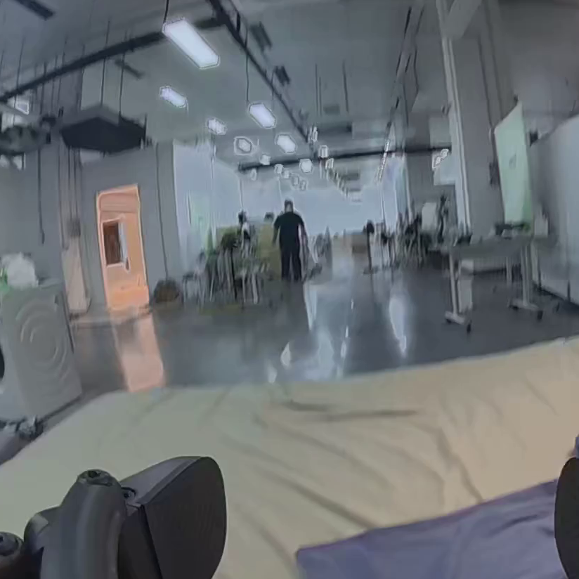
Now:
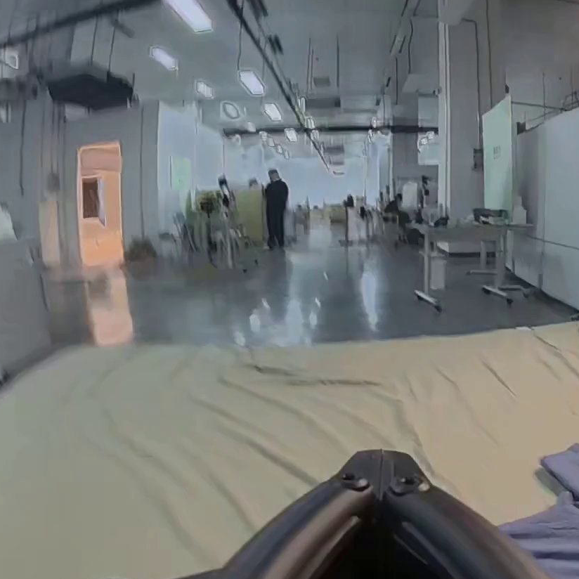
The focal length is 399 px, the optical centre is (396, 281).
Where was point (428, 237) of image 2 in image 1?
[452, 256]
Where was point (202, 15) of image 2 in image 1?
[207, 50]
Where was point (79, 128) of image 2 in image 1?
[95, 172]
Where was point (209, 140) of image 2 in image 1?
[226, 177]
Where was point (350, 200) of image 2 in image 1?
[370, 226]
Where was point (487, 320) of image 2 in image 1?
[519, 337]
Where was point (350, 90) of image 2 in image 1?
[361, 115]
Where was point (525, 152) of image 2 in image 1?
[541, 161]
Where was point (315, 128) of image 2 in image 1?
[329, 157]
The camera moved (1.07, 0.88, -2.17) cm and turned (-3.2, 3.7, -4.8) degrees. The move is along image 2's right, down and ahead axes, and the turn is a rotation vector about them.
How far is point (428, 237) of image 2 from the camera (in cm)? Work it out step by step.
Match in image 1: (452, 256)
Lens distortion: small
Corrected for the turn = (452, 256) rotated by (3.2, -3.7, 4.8) degrees = (429, 238)
Disparity in x = 429 − 428 = 1 px, too small to triangulate
Depth ≈ 344.4 cm
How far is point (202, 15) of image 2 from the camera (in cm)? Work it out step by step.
Match in image 1: (207, 50)
Lens distortion: too large to triangulate
Depth ≈ 383.2 cm
